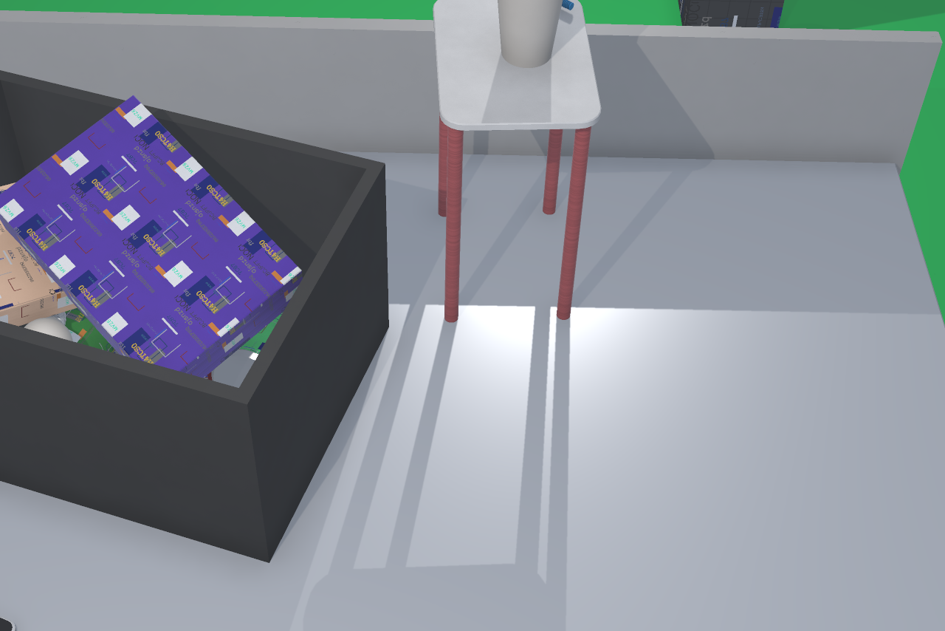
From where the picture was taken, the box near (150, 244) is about one hundred twenty centimetres away.
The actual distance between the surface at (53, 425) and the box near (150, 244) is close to seventeen centimetres.
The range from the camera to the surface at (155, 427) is one hundred sixteen centimetres.
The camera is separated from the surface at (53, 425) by one hundred twenty-one centimetres.
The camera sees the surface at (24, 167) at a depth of one hundred forty-four centimetres.
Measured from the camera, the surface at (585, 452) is one hundred thirty-five centimetres away.
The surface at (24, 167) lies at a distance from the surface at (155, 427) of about forty-two centimetres.
